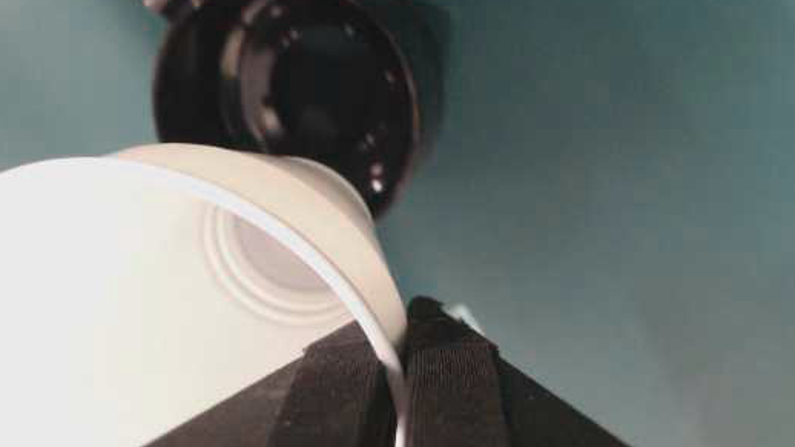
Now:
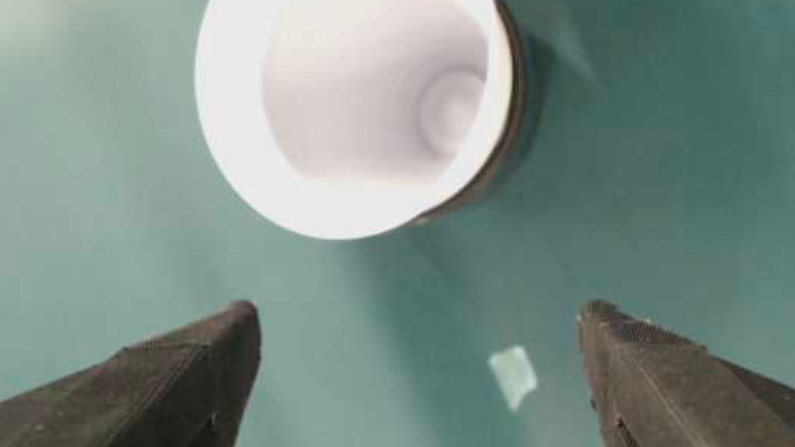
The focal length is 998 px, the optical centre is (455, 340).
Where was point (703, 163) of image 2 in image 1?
[606, 104]
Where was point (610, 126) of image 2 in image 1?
[510, 80]
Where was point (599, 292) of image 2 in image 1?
[525, 240]
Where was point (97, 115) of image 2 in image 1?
[9, 138]
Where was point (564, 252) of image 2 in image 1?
[485, 207]
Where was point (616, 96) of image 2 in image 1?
[511, 49]
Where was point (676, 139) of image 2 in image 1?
[576, 83]
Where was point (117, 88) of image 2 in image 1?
[22, 108]
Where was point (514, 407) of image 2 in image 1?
hidden
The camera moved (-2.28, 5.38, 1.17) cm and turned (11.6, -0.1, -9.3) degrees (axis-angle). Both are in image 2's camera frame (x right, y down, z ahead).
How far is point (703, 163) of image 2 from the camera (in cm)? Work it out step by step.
Match in image 1: (606, 104)
Lens distortion: small
With the camera's turn undone = (606, 104) rotated by (-11.6, 0.1, 9.3) degrees = (623, 336)
Parallax in y = 336 - 163 = 173 px
Pixels from centre = 336 - 340 = -4 px
Depth = (focal length · move down - pixels from centre · move ahead) / parallax = (998 · 5.38 - (-4) · 1.17) / 173 = (5369.24 - (-4.68)) / 173 = 5373.92 / 173 = 31.1 cm
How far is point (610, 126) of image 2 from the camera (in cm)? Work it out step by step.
Match in image 1: (510, 80)
Lens distortion: small
With the camera's turn undone = (510, 80) rotated by (-11.6, 0.1, 9.3) degrees = (534, 299)
Parallax in y = 299 - 126 = 173 px
Pixels from centre = 299 - 340 = -41 px
Depth = (focal length · move down - pixels from centre · move ahead) / parallax = (998 · 5.38 - (-41) · 1.17) / 173 = (5369.24 - (-47.97)) / 173 = 5417.21 / 173 = 31.3 cm
